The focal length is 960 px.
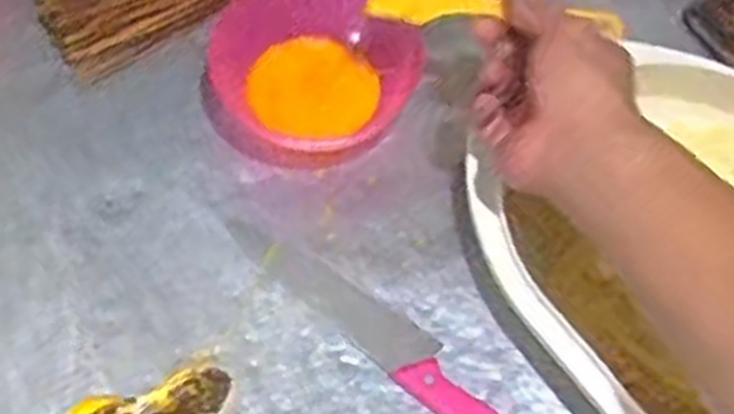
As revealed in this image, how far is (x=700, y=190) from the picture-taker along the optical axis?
1.631 feet

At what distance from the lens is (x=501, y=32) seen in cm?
59.4

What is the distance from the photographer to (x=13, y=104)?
0.65 meters

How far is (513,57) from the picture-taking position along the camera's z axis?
561 mm

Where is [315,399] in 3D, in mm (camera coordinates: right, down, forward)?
(-31, 116, 579)

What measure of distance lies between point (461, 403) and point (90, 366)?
0.23 metres

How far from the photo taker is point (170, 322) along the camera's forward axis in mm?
594

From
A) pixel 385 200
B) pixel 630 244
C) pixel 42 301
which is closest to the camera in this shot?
pixel 630 244

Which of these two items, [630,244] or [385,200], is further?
[385,200]

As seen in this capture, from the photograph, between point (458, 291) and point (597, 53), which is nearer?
point (597, 53)

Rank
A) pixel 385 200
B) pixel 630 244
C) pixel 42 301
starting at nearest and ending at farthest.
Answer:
pixel 630 244 → pixel 42 301 → pixel 385 200

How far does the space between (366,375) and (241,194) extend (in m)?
0.15

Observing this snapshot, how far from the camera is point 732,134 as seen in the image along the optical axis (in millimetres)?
671

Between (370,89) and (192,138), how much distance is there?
13.3cm

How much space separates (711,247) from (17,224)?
410 mm

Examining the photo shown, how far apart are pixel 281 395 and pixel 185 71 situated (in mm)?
245

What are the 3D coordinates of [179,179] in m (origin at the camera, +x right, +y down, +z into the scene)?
(-0.128, -0.019, 0.644)

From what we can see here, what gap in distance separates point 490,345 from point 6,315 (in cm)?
30.2

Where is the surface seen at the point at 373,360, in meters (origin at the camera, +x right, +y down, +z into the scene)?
(0.003, 0.094, 0.594)

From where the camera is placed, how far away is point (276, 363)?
1.928 feet

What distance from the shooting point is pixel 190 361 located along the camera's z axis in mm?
581

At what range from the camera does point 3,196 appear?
61.6cm

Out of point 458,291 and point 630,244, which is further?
point 458,291
